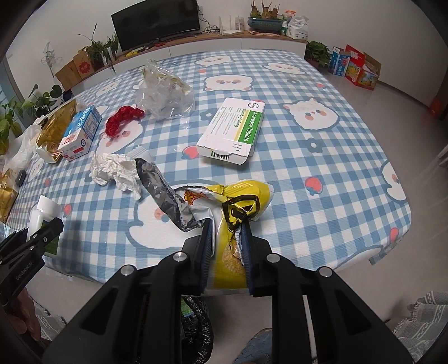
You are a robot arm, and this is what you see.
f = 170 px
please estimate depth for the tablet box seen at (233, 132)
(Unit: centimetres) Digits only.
20.2
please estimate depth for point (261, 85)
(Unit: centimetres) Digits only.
30.5
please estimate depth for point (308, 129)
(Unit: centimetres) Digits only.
23.5
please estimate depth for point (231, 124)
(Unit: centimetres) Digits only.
20.9
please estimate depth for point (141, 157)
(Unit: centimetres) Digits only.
9.6
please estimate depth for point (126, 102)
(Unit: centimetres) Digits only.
31.0
